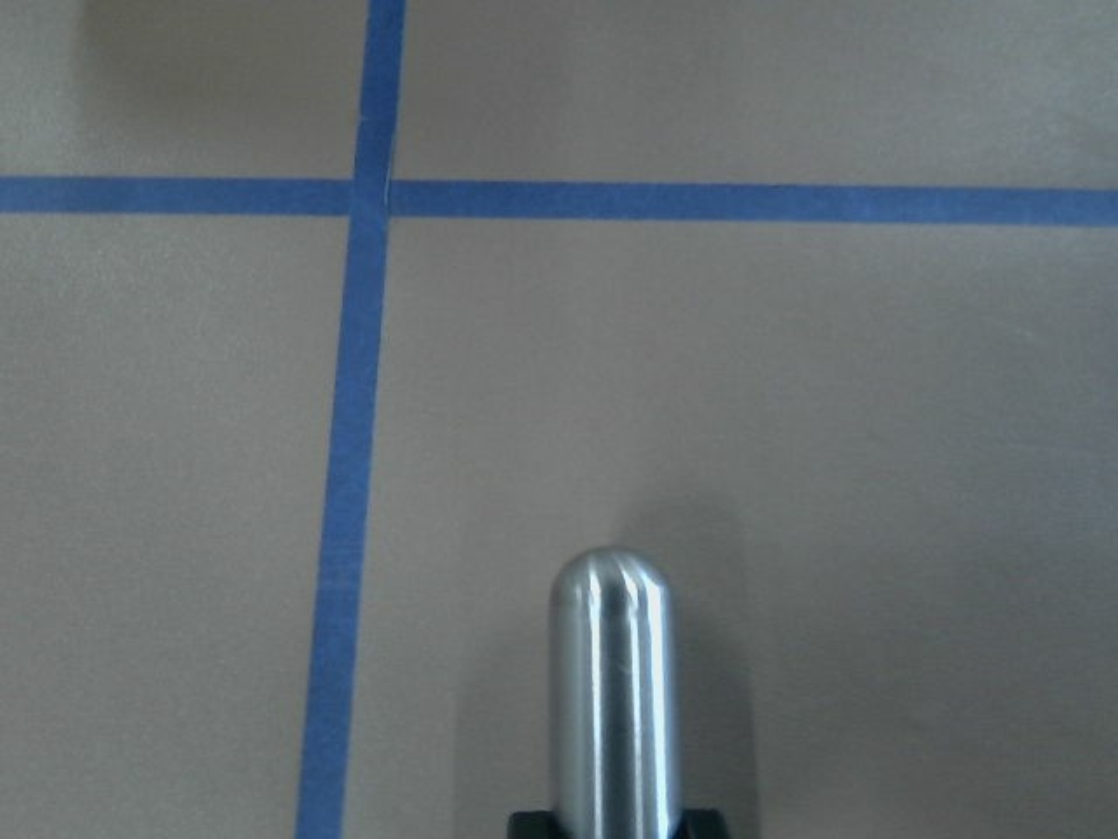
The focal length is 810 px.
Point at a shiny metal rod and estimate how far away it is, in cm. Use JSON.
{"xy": [615, 755], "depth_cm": 15.0}
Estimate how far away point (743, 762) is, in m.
0.17
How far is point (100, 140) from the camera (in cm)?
20.6
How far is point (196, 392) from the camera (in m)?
0.19
